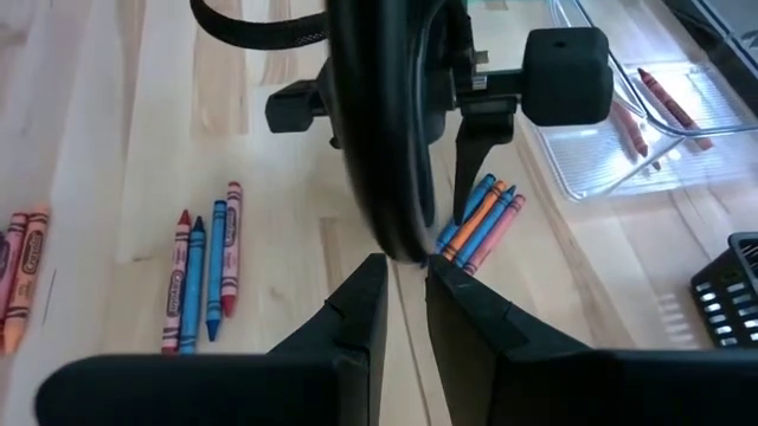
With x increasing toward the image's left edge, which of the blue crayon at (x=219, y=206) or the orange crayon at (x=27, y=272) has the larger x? the orange crayon
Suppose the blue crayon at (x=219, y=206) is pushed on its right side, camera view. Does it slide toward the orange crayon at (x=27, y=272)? yes
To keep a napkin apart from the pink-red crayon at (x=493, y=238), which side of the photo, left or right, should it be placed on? left
